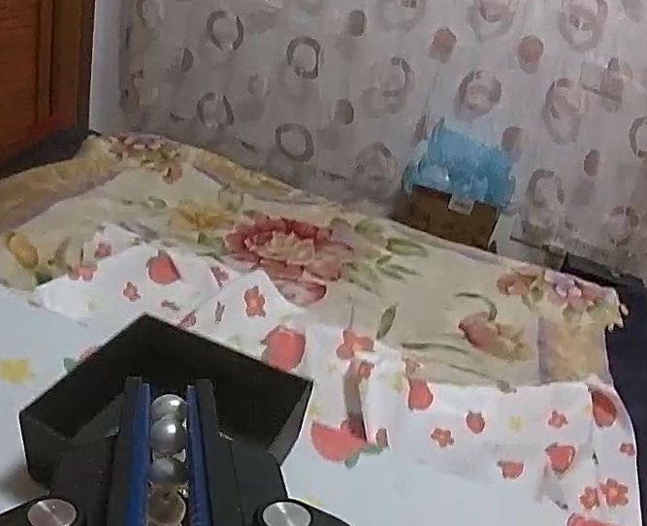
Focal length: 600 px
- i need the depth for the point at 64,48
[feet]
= 4.3
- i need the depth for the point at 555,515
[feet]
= 1.2
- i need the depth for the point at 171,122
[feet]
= 7.7
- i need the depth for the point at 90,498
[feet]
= 0.3
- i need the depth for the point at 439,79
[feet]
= 6.7
